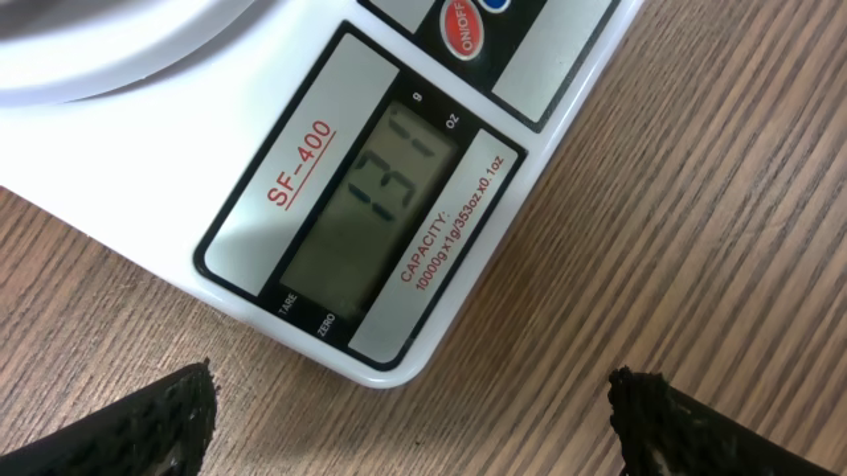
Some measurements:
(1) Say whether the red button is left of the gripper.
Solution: Nope.
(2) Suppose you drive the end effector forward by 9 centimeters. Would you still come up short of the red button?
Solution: Nope.
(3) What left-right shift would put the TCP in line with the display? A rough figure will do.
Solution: 1 centimeter left.
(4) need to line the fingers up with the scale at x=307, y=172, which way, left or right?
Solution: Left.
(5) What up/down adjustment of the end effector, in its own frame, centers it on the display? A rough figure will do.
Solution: 3 centimeters up.
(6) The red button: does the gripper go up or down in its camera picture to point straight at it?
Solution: Up.
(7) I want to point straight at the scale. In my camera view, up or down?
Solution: Up.
